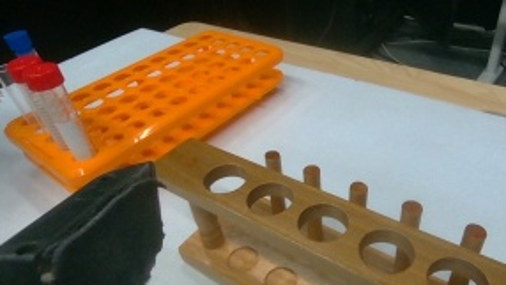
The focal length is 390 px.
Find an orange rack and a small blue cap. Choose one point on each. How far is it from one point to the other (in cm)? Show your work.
Orange rack: at (165, 100), depth ~ 34.3 cm
Small blue cap: at (16, 38), depth ~ 29.8 cm
Offset across the image ~ 10.8 cm
Depth offset = 34.3 - 29.8 = 4.5 cm
Straight-line distance = sqrt(offset across the image**2 + depth offset**2) = sqrt(10.8**2 + 4.5**2) = 11.7 cm
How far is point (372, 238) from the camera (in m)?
0.168
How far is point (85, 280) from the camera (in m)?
0.062
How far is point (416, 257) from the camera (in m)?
0.154
